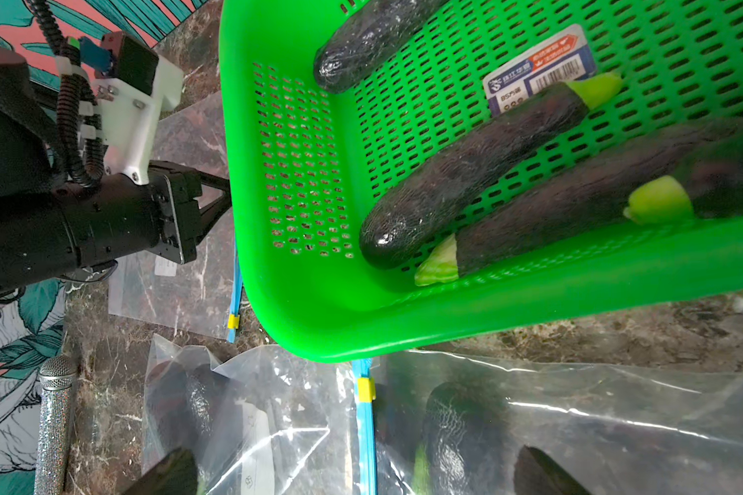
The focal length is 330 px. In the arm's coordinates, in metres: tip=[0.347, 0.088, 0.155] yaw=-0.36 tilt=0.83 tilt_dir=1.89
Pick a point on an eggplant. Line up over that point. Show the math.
Eggplant: at (421, 205)
Where the gripper would land: (480, 389)
Offset right in the image ≈ -0.018 m
Offset up in the image ≈ 0.102 m
Image right, in the arm's axes = (cos(yaw), sin(yaw)) = (cos(-0.36), sin(-0.36)) = (0.936, -0.352)
Image up, in the arm's axes = (-sin(yaw), cos(yaw)) = (0.352, 0.936)
Move = offset right · image right + offset up · image up = -0.018 · (0.936, -0.352) + 0.102 · (0.352, 0.936) = (0.019, 0.102) m
Target = tip + move = (0.347, 0.088) + (0.019, 0.102) = (0.366, 0.190) m
Distance to move = √(0.019² + 0.102²) = 0.104 m
Lined up to begin with (within 0.02 m)? 0.104 ≥ 0.02, so no
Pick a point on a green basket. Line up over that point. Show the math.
Green basket: at (715, 42)
Where the gripper would land: (480, 389)
Offset right in the image ≈ 0.117 m
Offset up in the image ≈ 0.163 m
Image right, in the arm's axes = (cos(yaw), sin(yaw)) = (cos(-0.36), sin(-0.36)) = (0.936, -0.352)
Image up, in the arm's axes = (-sin(yaw), cos(yaw)) = (0.352, 0.936)
Move = offset right · image right + offset up · image up = 0.117 · (0.936, -0.352) + 0.163 · (0.352, 0.936) = (0.167, 0.111) m
Target = tip + move = (0.347, 0.088) + (0.167, 0.111) = (0.514, 0.199) m
Distance to move = √(0.167² + 0.111²) = 0.201 m
Lined up to begin with (within 0.02 m)? 0.201 ≥ 0.02, so no
